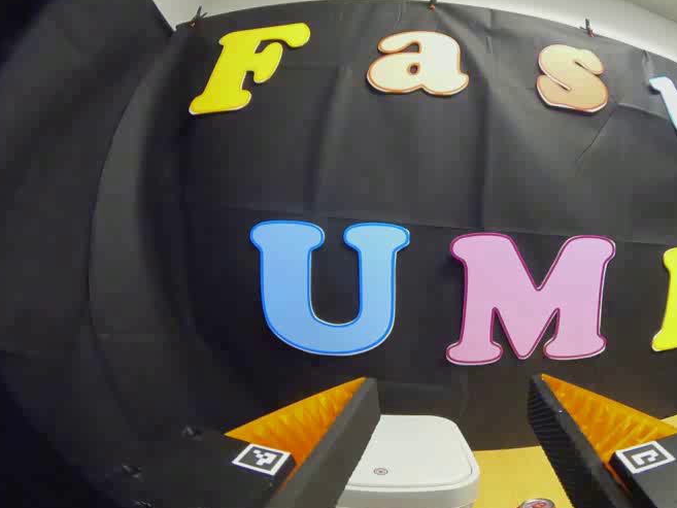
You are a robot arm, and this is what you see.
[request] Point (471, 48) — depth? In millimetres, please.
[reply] around 595 millimetres
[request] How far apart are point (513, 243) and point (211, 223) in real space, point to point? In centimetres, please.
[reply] around 67.4 centimetres
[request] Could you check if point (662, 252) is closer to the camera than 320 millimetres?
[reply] no
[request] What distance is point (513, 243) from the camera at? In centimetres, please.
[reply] around 58.1 centimetres
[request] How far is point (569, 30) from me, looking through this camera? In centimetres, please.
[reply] around 51.6 centimetres
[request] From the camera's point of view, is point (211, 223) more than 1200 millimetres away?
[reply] no
